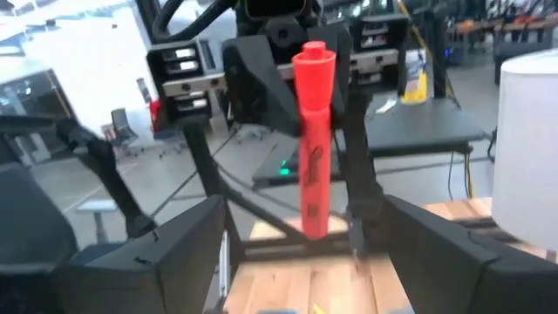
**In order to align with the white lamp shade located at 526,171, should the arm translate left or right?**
Right.

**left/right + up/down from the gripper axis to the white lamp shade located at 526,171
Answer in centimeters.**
32.3 cm to the right, then 9.0 cm down.

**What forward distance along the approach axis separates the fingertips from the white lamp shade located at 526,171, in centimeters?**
24.9 cm.

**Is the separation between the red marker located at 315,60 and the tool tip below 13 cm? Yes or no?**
Yes.

